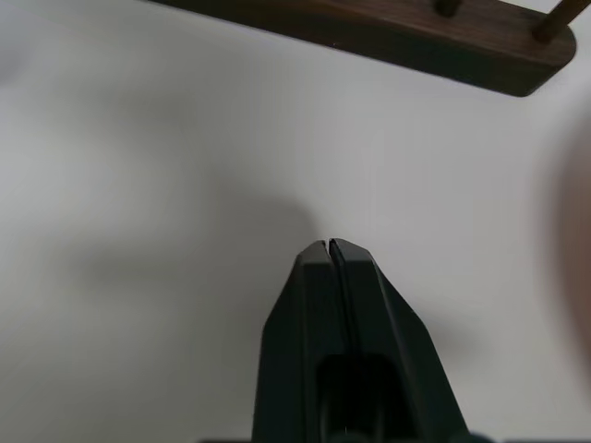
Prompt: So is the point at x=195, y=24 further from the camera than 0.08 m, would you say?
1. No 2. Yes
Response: 2

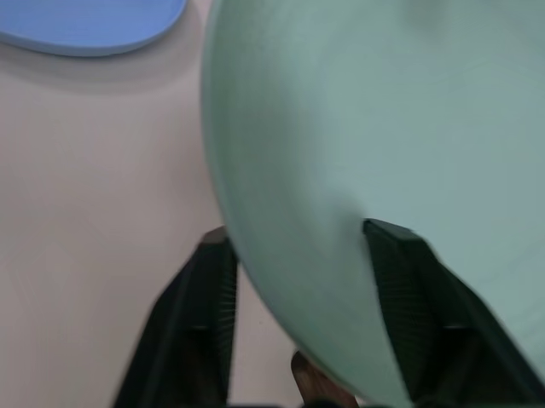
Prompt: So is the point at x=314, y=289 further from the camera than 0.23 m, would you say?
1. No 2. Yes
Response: 1

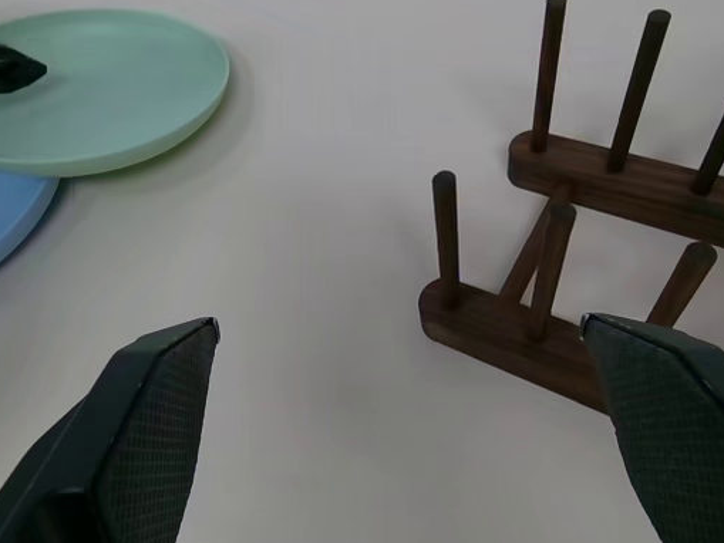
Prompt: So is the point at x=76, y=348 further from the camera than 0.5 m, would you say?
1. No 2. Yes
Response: 1

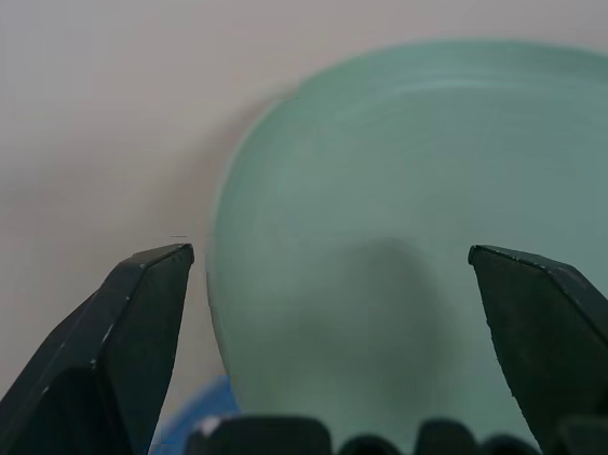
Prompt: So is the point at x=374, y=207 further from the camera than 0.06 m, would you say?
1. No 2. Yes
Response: 2

